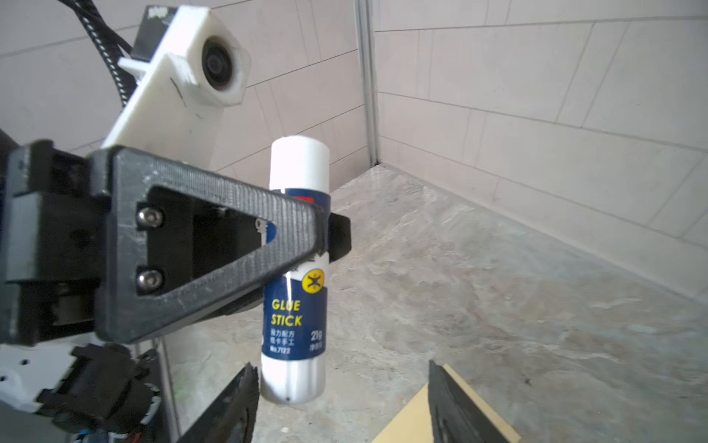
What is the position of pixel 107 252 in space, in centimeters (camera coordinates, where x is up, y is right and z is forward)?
(-0.4, -8.4, 9.0)

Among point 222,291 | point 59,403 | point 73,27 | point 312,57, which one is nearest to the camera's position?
point 222,291

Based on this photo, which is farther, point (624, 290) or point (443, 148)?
point (443, 148)

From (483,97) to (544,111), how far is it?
0.116 m

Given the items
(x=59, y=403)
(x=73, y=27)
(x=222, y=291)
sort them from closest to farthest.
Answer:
(x=222, y=291)
(x=59, y=403)
(x=73, y=27)

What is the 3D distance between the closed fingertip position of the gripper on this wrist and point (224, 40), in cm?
15.9

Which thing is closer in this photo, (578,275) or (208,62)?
(208,62)

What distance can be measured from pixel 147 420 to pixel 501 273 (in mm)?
639

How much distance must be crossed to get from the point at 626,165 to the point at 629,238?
0.125 metres

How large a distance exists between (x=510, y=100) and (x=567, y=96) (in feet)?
0.285

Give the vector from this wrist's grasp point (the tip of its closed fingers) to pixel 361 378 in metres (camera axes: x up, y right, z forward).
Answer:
(-0.152, 0.032, 0.291)

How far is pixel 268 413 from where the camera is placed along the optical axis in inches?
14.72

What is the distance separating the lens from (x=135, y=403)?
1.185 feet

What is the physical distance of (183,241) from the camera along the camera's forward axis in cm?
10.1

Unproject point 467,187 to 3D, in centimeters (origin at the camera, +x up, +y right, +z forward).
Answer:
(12.3, 32.6, 64.0)

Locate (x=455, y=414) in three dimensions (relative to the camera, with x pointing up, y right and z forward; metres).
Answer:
(-0.045, 0.031, 0.068)

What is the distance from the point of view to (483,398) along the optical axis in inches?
13.47

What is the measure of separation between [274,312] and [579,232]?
2.076 feet

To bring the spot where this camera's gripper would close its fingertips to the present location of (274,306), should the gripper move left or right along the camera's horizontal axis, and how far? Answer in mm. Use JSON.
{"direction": "left", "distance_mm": 23}

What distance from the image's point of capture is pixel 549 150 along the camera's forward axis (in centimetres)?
46.4

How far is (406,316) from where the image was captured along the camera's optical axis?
0.444m

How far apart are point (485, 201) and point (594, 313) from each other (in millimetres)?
300

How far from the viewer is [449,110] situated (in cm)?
58.4

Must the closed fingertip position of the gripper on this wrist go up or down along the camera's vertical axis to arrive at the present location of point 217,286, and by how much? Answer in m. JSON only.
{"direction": "up", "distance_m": 0.035}

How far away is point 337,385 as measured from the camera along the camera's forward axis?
0.384 metres

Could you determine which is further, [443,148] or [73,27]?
[443,148]

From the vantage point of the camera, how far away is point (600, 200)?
0.439 metres
